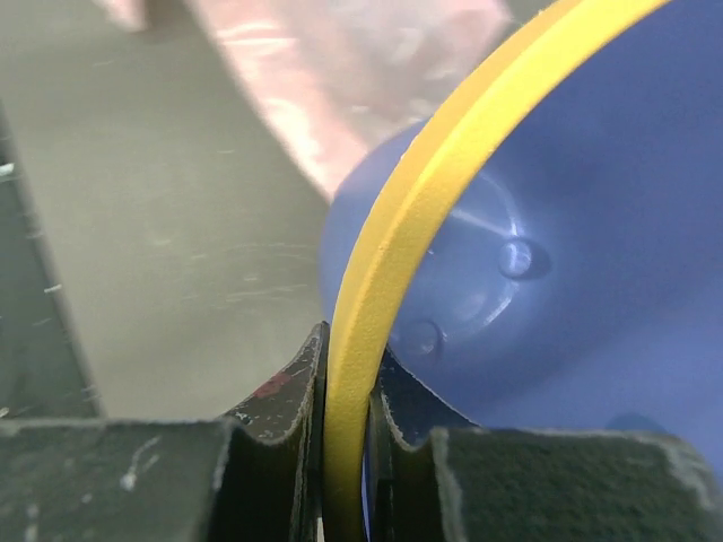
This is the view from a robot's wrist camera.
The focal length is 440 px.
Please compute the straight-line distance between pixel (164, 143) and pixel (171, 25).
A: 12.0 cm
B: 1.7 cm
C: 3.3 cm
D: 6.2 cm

A

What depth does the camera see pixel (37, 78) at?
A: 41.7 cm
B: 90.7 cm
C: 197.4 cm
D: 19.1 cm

A

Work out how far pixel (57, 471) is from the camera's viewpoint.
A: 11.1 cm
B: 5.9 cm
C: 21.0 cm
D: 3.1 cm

D

